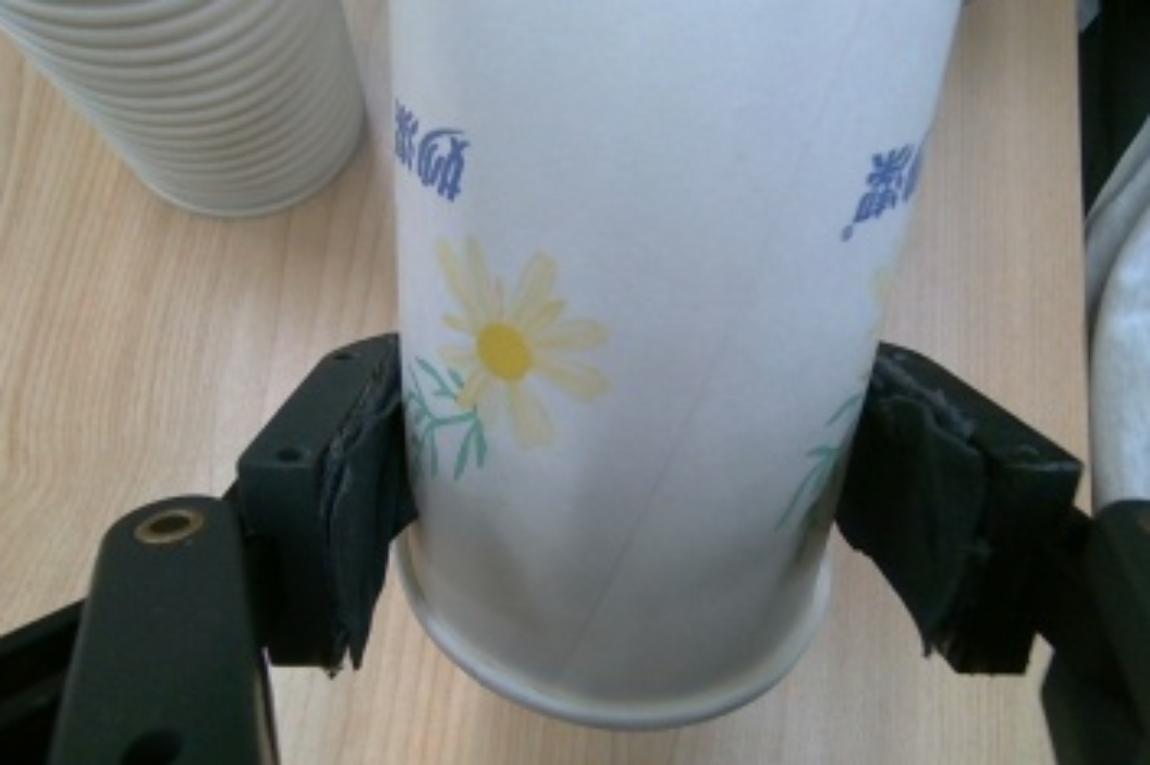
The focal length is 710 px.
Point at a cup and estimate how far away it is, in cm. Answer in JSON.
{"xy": [658, 138], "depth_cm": 5.7}
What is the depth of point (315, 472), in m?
0.07
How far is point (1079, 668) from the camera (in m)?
0.06
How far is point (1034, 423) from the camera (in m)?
0.21
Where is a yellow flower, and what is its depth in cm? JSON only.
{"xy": [524, 341], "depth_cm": 6.9}
